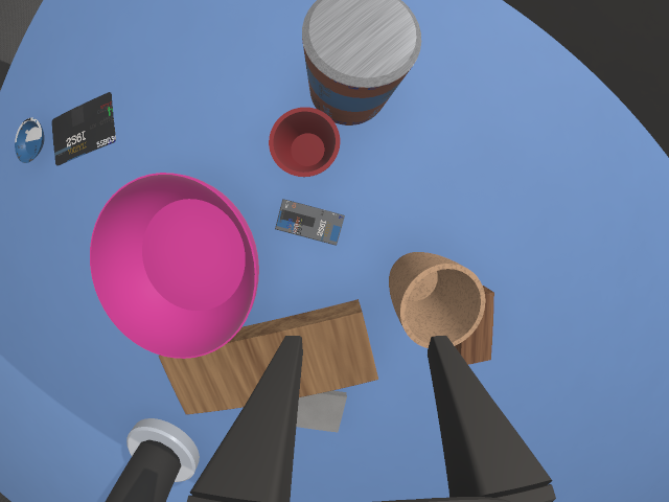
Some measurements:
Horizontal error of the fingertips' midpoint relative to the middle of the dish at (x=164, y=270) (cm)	14
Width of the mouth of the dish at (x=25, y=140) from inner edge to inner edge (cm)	4
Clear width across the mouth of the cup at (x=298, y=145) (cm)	4
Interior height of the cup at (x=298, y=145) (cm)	5
